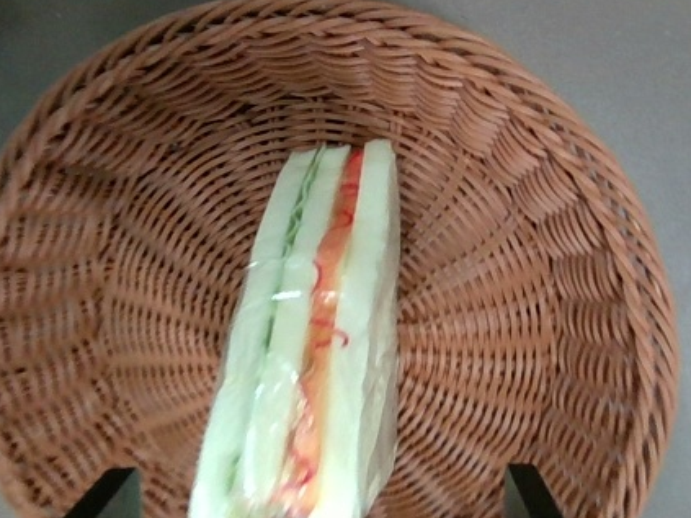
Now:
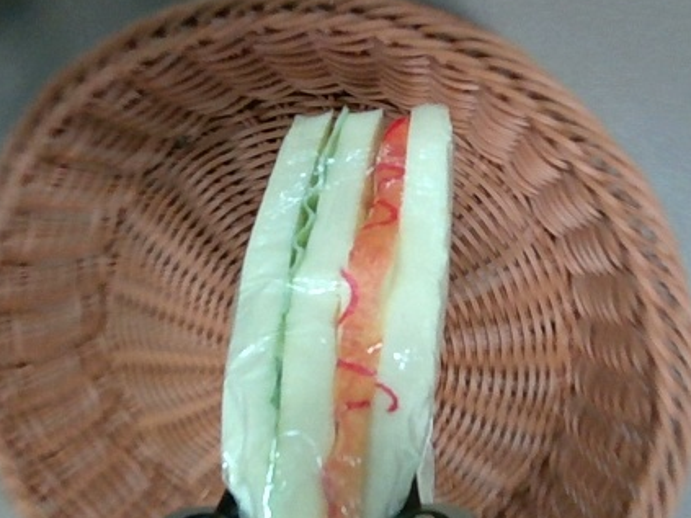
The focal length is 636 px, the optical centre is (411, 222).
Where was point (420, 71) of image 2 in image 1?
[407, 70]
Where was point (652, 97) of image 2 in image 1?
[619, 91]
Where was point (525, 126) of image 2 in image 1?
[506, 118]
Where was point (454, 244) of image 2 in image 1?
[441, 236]
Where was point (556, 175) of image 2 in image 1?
[536, 164]
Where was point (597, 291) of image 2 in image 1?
[577, 272]
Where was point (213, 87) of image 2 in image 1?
[206, 92]
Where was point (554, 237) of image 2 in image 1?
[535, 224]
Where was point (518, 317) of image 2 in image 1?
[504, 302]
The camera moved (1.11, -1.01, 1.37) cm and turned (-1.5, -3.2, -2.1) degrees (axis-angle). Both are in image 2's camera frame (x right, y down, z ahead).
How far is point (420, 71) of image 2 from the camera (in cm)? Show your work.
In image 1: (407, 70)
Lens distortion: small
Without the rotation = (407, 70) rotated by (1.5, 3.2, 2.1) degrees = (449, 53)
Parallax in x = 449 - 420 = 29 px
Pixels from centre = 449 - 411 = 38 px
Depth = (focal length * move right - pixels from centre * move ahead) / parallax = (636 * 1.11 - 38 * 1.37) / 29 = (705.96 - 52.06) / 29 = 653.9 / 29 = 22.5 cm
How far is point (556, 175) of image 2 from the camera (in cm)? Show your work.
In image 1: (536, 164)
Lens distortion: small
Without the rotation = (536, 164) rotated by (1.5, 3.2, 2.1) degrees = (576, 152)
Parallax in y = 152 - 175 = -23 px
Pixels from centre = 152 - 222 = -70 px
Depth = (focal length * move down - pixels from centre * move ahead) / parallax = (636 * (-1.01) - (-70) * 1.37) / (-23) = (-642.36 - (-95.9)) / (-23) = -546.46 / (-23) = 23.8 cm
